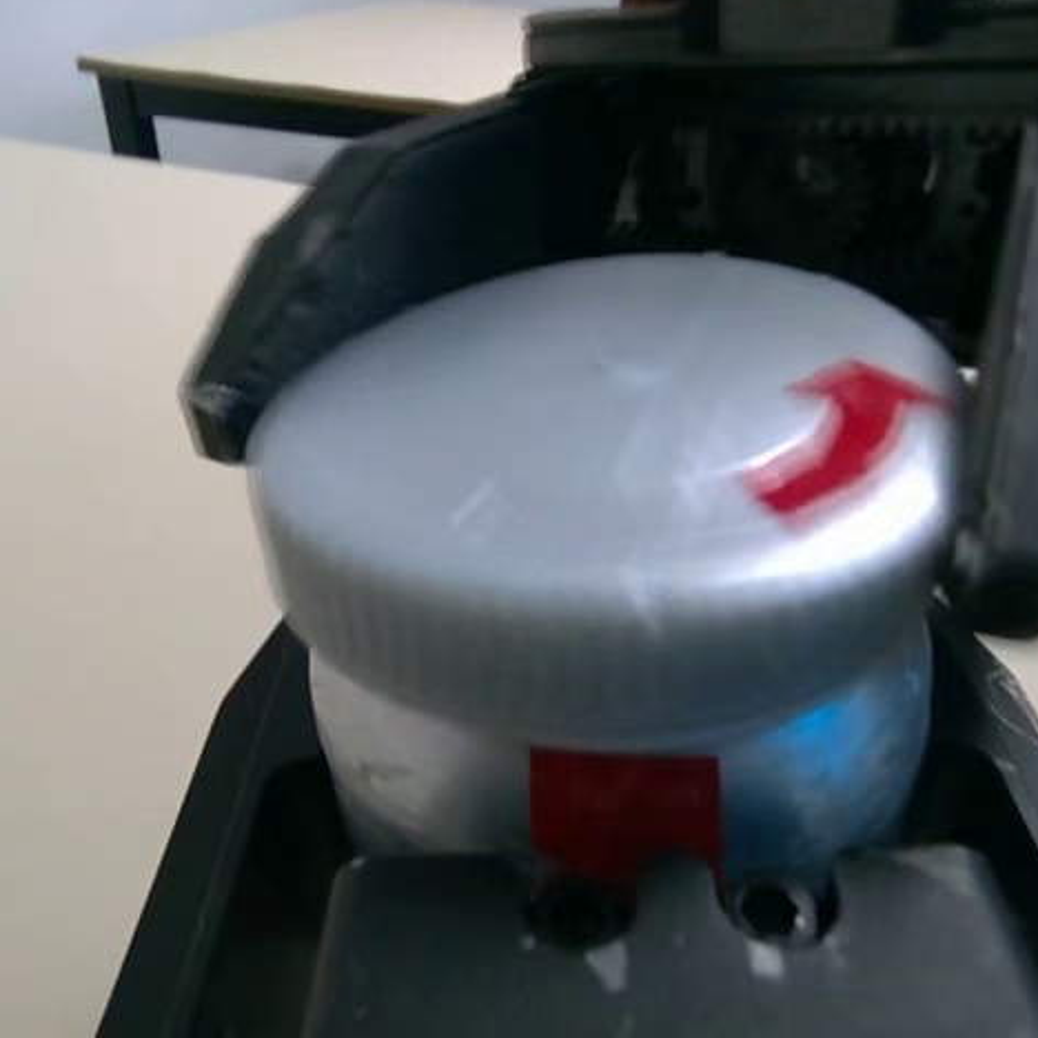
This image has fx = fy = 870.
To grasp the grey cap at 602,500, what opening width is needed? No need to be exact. Probably around 5 cm.
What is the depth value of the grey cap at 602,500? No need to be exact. 6 cm, roughly.
